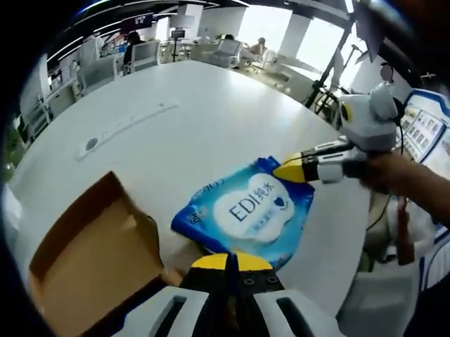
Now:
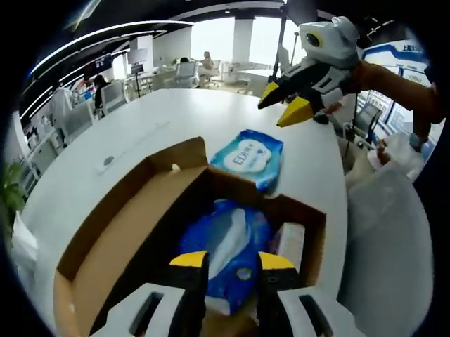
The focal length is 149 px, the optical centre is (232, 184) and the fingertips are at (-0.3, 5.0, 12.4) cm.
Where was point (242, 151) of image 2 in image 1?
[252, 194]
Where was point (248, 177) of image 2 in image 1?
[246, 251]
